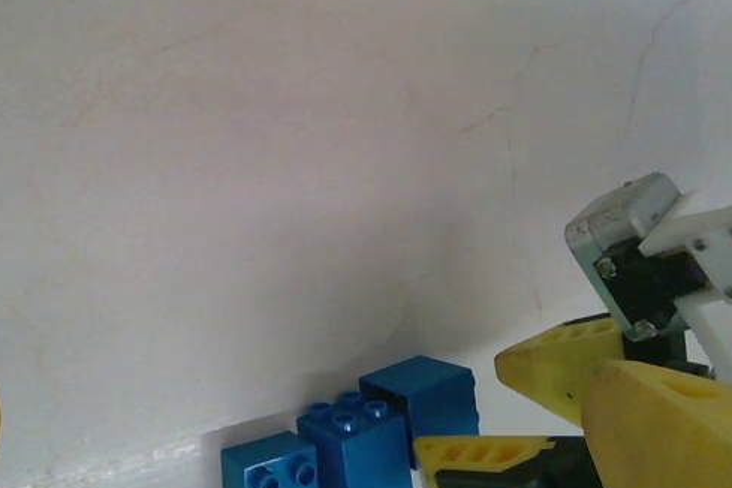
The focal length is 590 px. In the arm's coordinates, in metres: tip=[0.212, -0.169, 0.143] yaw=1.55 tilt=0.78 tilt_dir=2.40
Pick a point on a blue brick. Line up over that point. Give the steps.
Blue brick: pixel (270, 475)
Going straight down, the gripper lands at: (83, 312)
Error right in the picture: about 0.060 m
Error up in the picture: about -0.060 m
Picture right, in the arm's axes = (cos(yaw), sin(yaw)) = (cos(1.55), sin(1.55)) = (0.021, 1.000)
Picture up, in the arm's axes = (-sin(yaw), cos(yaw)) = (-1.000, 0.021)
Move = error right * picture right + error up * picture up = 0.060 * (0.021, 1.000) + (-0.060) * (-1.000, 0.021) = (0.061, 0.059) m
Goal = tip + move = (0.212, -0.169) + (0.061, 0.059) = (0.273, -0.110) m
Length of the move = sqrt(0.061^2 + 0.059^2) = 0.085 m
Lined up already (within 0.02 m)? 0.085 >= 0.02, so no
